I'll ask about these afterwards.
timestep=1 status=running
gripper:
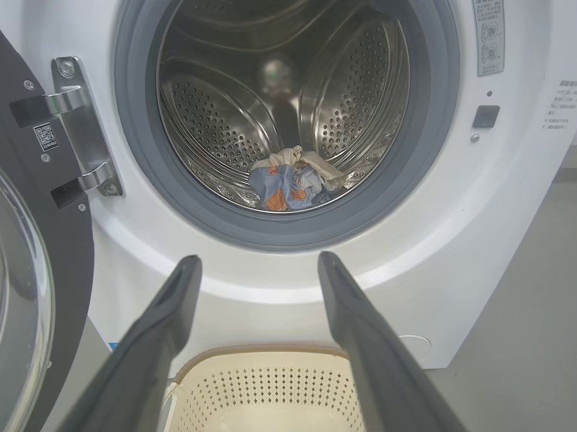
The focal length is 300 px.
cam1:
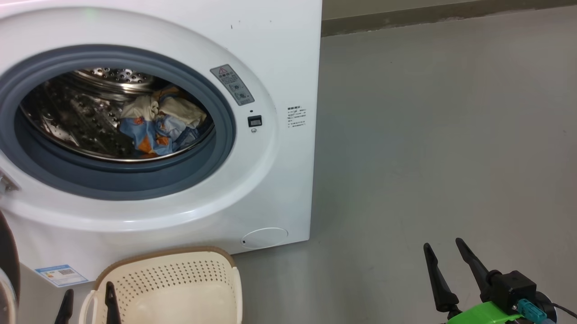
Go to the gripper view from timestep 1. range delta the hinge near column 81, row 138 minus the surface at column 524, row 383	-267 mm
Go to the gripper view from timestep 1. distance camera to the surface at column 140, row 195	315 mm
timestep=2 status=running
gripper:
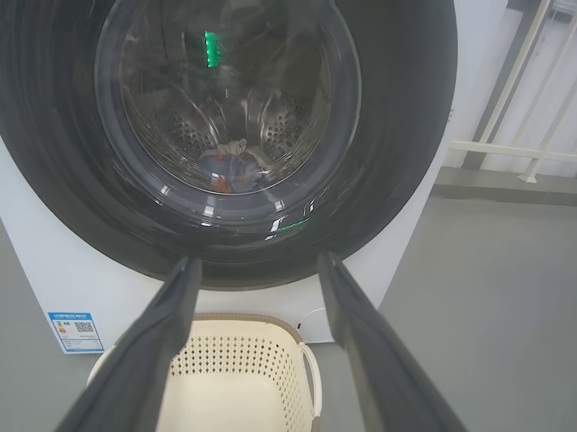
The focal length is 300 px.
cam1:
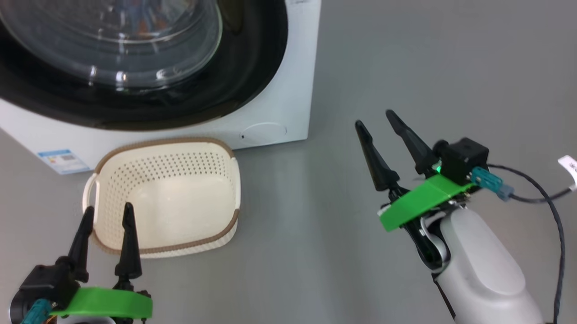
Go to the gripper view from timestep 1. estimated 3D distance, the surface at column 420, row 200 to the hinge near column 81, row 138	359 mm
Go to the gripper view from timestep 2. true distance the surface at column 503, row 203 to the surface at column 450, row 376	1178 mm
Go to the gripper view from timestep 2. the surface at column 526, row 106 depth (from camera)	1415 mm
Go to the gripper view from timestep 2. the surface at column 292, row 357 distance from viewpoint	470 mm
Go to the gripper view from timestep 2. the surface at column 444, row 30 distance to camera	281 mm
